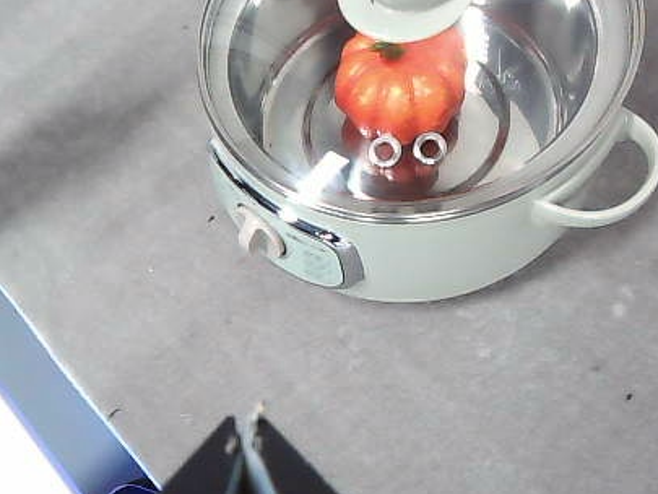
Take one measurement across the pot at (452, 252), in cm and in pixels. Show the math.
Real size ≈ 22.0 cm
Edges: (205, 104), (621, 104)
Size in pixels = 621 - 205 = 416 px
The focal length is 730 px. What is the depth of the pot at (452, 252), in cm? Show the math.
Distance = focal length · real size / size in pixels = 730 · 22.0 / 416 = 38.6 cm
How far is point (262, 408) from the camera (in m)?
0.488
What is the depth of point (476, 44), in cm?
49.8
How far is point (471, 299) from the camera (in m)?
0.486
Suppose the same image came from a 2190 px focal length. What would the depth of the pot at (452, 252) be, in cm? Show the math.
Distance = focal length · real size / size in pixels = 2190 · 22.0 / 416 = 115.8 cm
